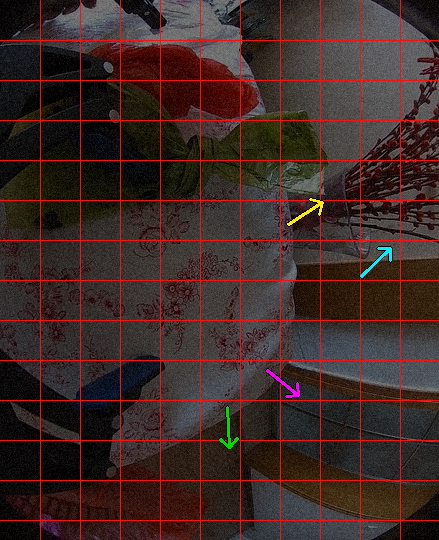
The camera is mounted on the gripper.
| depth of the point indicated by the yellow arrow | 257mm. |
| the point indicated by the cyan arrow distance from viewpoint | 382mm. |
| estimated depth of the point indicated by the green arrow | 999mm. |
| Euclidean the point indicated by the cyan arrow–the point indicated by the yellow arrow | 307mm. |
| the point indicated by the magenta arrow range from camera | 1013mm. |
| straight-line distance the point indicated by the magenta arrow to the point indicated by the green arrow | 592mm. |
